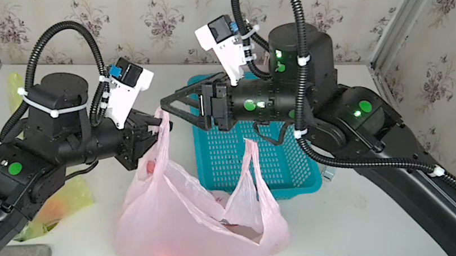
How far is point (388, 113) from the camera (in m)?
0.466
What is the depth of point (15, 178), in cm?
45.8
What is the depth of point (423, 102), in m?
1.084
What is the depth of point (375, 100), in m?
0.471
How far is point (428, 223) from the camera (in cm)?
44.6
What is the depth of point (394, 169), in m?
0.439
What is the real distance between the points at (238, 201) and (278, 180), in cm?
34.0
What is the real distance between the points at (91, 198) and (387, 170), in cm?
64.5
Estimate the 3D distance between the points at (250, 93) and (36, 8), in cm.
77.7
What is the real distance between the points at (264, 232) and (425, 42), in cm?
79.7
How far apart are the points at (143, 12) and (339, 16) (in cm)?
54.7
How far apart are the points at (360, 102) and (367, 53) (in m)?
0.879
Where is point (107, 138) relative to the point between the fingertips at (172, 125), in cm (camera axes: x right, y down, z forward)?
-8.8, 1.3, -9.1
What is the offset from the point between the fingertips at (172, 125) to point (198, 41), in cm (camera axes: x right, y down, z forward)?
3.5, -11.6, -9.8
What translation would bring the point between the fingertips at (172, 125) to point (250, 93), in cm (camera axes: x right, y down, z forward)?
10.1, -4.7, -11.3
